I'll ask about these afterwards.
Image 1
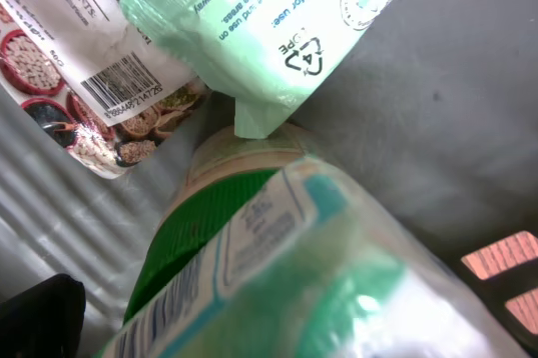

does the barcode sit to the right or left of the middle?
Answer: left
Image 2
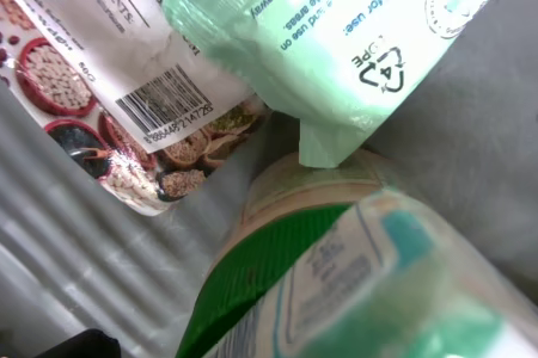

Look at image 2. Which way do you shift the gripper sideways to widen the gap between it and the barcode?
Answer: right
